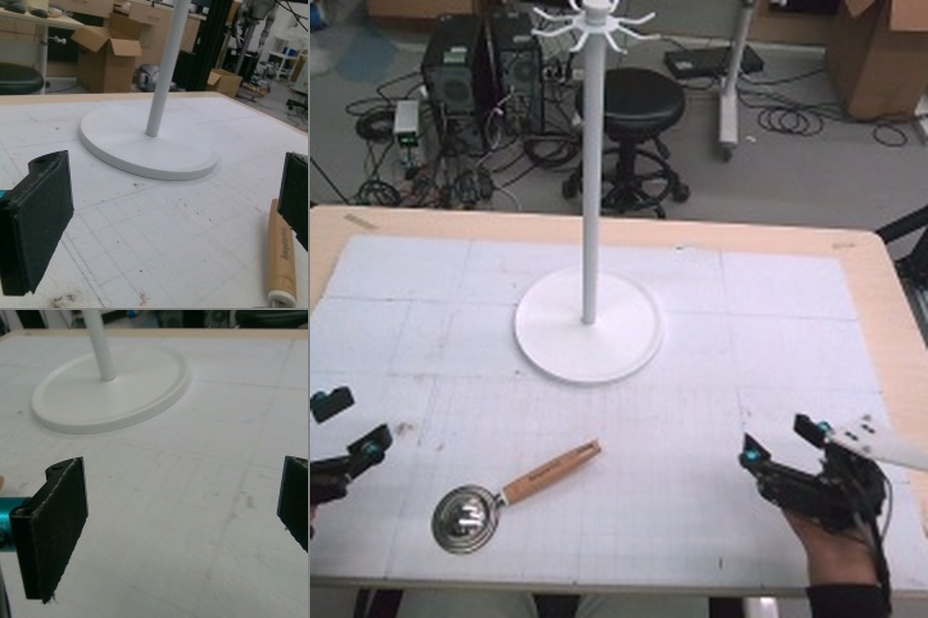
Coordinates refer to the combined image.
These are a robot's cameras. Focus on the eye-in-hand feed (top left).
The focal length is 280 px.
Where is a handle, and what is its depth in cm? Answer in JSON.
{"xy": [282, 253], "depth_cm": 23.7}
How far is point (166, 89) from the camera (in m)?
0.384
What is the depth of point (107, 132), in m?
0.391
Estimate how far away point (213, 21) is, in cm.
147.6
